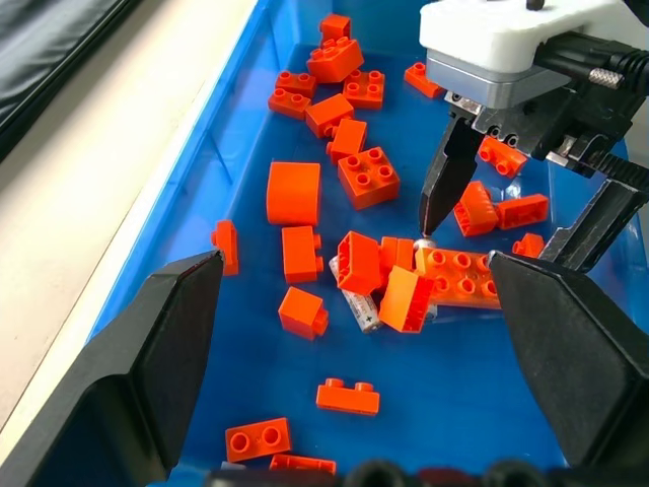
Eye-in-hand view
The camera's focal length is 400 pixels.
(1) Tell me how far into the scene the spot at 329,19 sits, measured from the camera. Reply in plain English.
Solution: I'd estimate 29.0 cm.
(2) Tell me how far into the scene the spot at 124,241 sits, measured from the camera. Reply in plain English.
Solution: I'd estimate 23.9 cm.
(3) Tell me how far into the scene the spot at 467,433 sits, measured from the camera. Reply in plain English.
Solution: I'd estimate 18.5 cm.
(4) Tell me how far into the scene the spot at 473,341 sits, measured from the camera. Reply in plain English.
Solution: I'd estimate 20.4 cm.
